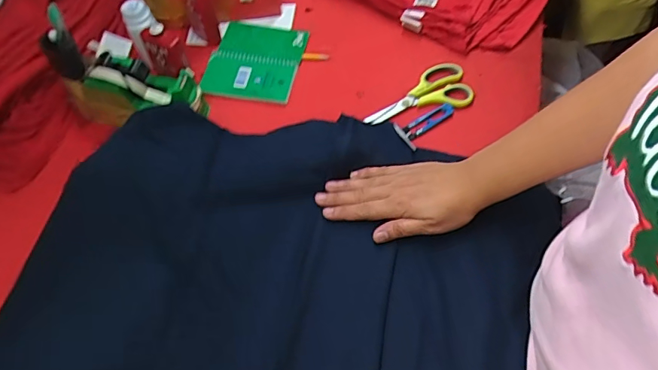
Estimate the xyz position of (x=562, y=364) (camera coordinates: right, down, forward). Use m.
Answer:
(0.165, 0.127, 0.322)

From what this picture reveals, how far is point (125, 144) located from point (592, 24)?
3.615 ft

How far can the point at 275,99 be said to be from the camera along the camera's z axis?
2.186 ft

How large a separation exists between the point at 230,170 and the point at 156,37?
20.0 centimetres

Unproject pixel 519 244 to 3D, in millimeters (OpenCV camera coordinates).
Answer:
(227, 71, 542)

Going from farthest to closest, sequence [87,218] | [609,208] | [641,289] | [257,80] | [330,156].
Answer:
[257,80] → [330,156] → [87,218] → [609,208] → [641,289]

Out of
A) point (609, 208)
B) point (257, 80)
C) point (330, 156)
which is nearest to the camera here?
point (609, 208)

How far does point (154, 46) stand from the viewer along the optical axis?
601mm

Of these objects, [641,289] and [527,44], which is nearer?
[641,289]

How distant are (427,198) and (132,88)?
15.55 inches

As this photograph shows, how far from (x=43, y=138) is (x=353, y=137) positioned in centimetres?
41.2

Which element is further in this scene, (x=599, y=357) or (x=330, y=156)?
(x=330, y=156)

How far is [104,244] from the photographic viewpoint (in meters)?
0.498

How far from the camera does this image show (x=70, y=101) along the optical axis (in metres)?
0.621

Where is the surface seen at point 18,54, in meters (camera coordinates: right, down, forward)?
(-0.398, -0.167, 0.584)

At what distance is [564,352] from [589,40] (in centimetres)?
107.8

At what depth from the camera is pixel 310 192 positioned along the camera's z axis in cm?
56.3

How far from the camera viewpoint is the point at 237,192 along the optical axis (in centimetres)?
54.8

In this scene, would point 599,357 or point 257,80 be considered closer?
point 599,357

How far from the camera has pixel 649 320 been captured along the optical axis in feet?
0.739

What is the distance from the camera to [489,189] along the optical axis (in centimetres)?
49.3

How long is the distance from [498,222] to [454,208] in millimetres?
89

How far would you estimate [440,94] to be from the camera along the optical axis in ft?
2.177
